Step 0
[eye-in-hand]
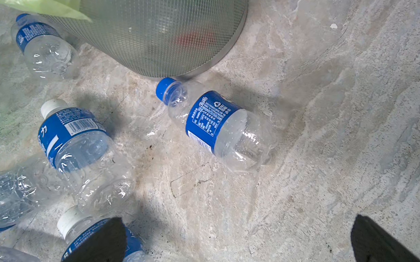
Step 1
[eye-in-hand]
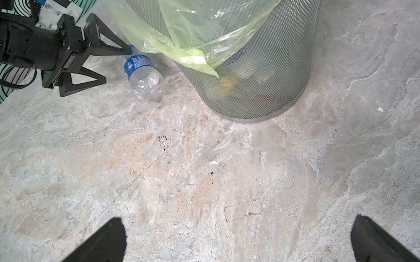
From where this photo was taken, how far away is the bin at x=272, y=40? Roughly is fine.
About 22 centimeters.
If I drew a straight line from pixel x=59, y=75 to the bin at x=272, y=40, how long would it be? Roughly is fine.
Estimated: 37 centimeters.
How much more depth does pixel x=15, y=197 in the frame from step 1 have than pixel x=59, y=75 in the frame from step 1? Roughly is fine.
8 centimeters more distance.
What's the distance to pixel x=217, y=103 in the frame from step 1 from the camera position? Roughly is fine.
Close to 35 centimeters.
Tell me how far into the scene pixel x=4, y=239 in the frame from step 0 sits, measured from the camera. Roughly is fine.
Around 36 centimeters.
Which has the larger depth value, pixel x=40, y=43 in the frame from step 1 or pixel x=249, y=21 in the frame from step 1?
Pixel x=40, y=43 in the frame from step 1 lies farther out.
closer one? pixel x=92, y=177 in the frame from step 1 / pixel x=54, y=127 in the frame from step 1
That's pixel x=92, y=177 in the frame from step 1.
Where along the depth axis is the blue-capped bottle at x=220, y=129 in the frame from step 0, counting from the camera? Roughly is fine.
It's 23 centimeters away.
